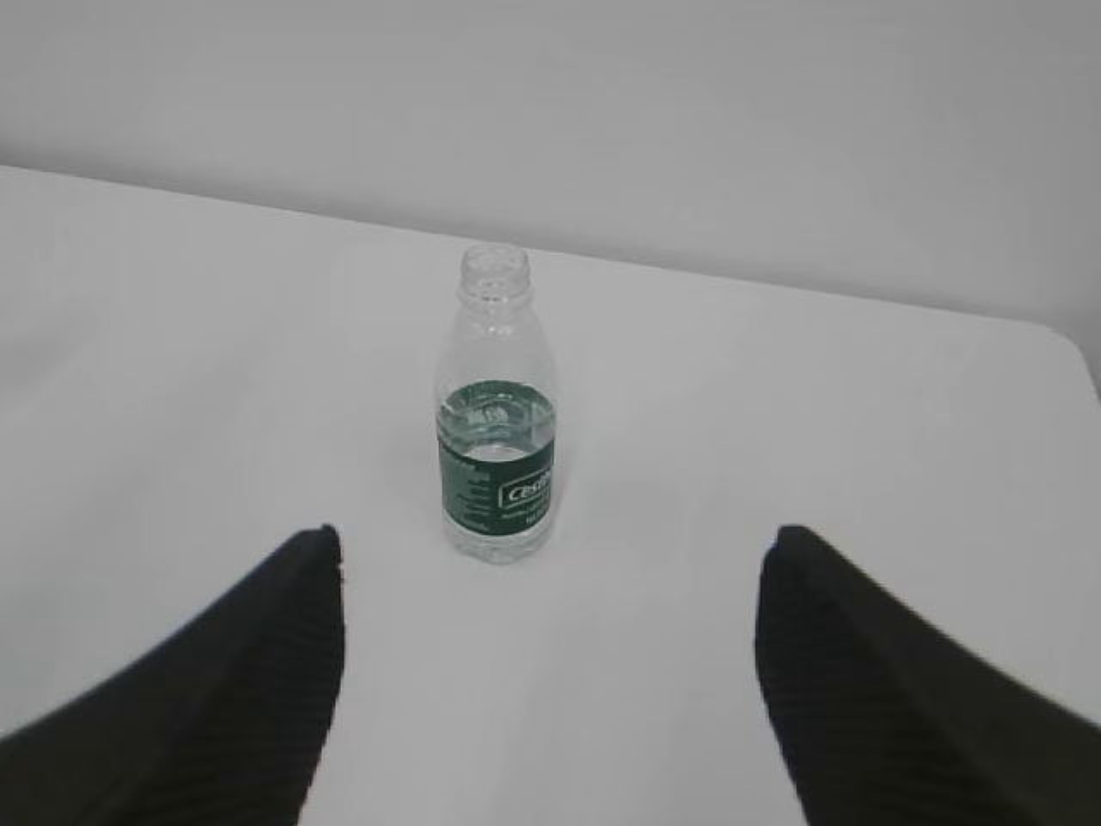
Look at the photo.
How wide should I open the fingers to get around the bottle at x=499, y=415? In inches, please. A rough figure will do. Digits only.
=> 2
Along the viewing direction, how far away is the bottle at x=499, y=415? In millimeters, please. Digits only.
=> 387
